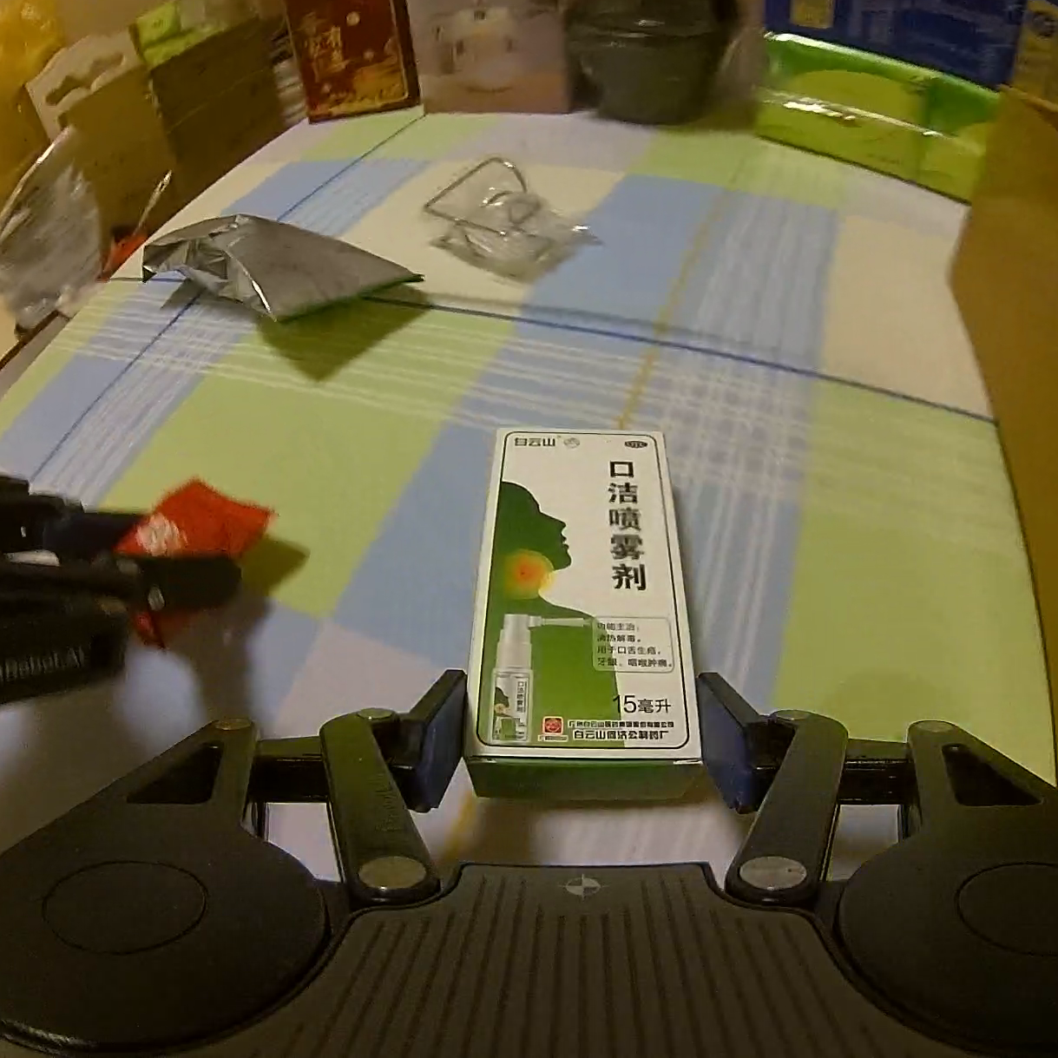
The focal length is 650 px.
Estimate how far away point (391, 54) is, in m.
0.447
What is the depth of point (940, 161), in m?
0.368
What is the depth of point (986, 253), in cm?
26.0
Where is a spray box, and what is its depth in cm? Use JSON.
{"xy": [581, 672], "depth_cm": 13.8}
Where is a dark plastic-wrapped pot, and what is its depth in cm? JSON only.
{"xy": [653, 25], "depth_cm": 36.5}
